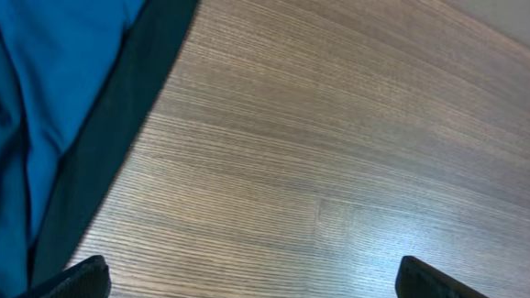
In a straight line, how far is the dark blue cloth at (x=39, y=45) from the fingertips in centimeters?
Estimated at 21.5 cm.
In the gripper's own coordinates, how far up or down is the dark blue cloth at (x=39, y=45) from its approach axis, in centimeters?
Move 5.8 cm up.
